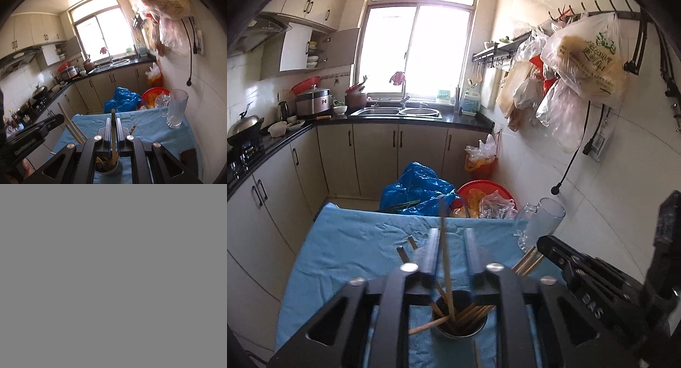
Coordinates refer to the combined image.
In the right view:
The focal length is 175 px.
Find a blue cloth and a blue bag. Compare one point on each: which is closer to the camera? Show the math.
Blue cloth: pixel (354, 249), depth ≈ 35.5 cm
Blue bag: pixel (417, 189), depth ≈ 80.2 cm
Depths: 35.5 < 80.2
Answer: blue cloth
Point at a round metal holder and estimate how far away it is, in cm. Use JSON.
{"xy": [483, 323], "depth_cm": 19.6}
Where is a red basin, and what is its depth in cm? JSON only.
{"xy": [482, 186], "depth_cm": 91.1}
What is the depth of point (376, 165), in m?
1.314
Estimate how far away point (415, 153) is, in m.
1.307
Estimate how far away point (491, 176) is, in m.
1.259
